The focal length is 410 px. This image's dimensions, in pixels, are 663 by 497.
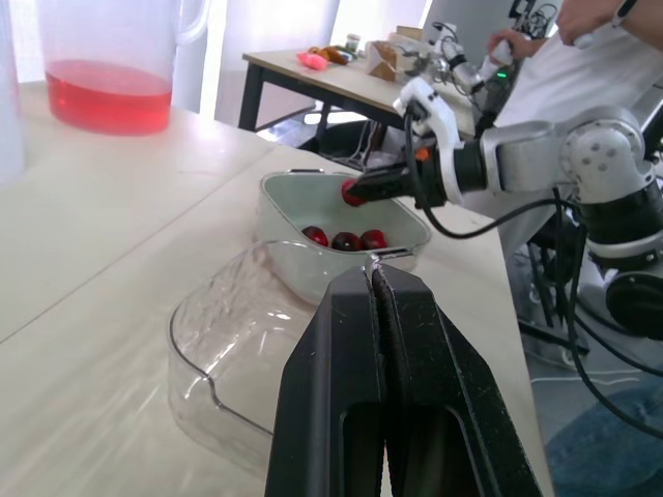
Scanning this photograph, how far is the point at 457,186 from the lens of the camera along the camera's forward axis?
356 millimetres

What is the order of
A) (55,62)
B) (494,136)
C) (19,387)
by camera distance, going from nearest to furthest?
(19,387) < (494,136) < (55,62)

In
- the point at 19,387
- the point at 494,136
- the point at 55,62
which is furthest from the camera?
the point at 55,62

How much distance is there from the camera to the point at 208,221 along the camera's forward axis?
0.45 m

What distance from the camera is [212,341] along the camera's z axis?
0.30m

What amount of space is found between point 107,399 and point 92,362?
32 mm

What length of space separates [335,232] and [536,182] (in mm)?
202

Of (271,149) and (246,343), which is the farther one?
(271,149)

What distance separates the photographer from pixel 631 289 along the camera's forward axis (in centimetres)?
32.3

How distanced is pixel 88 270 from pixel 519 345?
39.6 cm

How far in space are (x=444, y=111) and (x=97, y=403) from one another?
34.5cm

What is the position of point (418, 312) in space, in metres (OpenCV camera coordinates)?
(0.014, 0.010, 0.070)

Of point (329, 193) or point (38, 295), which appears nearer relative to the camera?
point (38, 295)

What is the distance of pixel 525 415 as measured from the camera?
326 millimetres

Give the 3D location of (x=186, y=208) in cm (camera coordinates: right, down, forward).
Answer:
(-16.9, -4.9, 46.7)

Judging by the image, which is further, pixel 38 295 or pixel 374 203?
pixel 374 203

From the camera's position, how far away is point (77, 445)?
23.0 cm

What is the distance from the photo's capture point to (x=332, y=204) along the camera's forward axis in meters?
0.44

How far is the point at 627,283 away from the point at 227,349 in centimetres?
31.9

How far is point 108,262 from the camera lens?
1.177 ft

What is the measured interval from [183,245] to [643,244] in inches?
15.74

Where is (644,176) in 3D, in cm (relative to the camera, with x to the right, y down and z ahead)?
(23.0, -5.5, 30.1)

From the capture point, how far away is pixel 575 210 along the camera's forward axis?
34.6 centimetres
